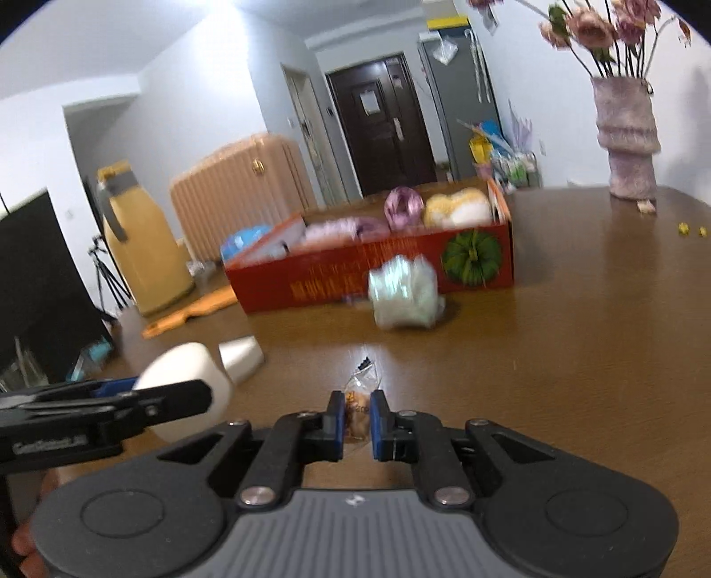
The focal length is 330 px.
What depth would a depth sensor at the camera report for point x=249, y=236?
about 55.4cm

Which is nearest the camera out of the yellow jug at x=142, y=249 and point x=383, y=545?
point x=383, y=545

Estimate the camera's range to point x=127, y=136.
about 258.5cm

Which is further into the scene, point x=93, y=424 or point x=122, y=139?
point x=122, y=139

hey which is further back, point x=431, y=221 or point x=391, y=183
point x=391, y=183

